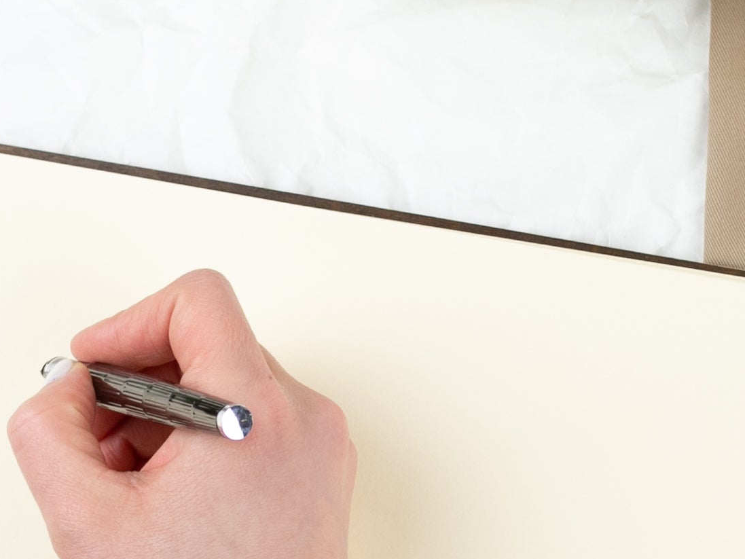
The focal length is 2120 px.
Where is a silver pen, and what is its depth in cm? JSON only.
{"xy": [157, 399], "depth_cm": 52.1}
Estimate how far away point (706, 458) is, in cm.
57.1
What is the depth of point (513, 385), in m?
0.577
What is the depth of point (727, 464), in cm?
57.1
